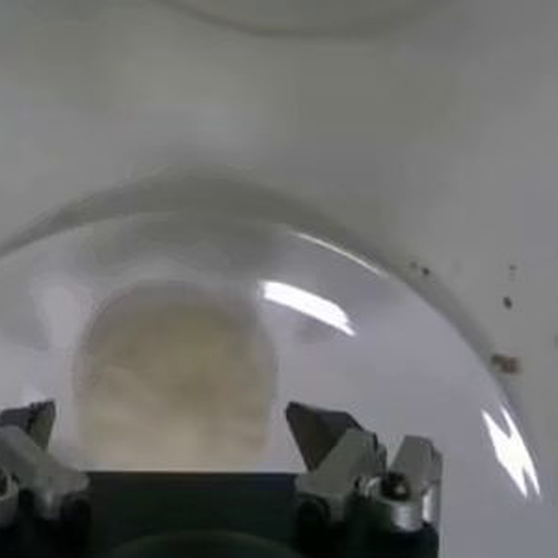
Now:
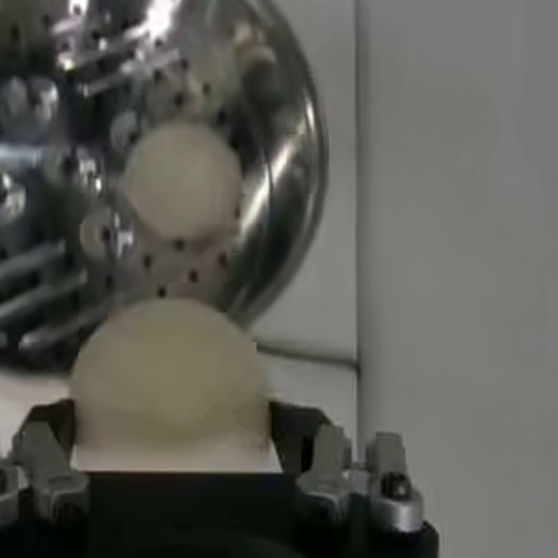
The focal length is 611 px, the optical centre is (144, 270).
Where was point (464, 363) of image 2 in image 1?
out of view
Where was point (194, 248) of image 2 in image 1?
out of view
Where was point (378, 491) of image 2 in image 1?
on the gripper
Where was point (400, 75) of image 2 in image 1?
out of view
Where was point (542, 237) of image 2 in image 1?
out of view
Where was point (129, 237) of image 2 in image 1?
out of view
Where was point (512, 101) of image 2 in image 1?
out of view
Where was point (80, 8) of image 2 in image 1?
out of view
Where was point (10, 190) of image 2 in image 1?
out of view
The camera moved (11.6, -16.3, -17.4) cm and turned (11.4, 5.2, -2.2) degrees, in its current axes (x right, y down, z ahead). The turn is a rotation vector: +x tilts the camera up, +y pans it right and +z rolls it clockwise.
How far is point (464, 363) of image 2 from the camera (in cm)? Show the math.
In image 1: out of view, so can't triangulate
Depth ≈ 42.5 cm
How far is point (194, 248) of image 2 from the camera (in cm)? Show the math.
In image 1: out of view, so can't triangulate
Depth ≈ 40.2 cm
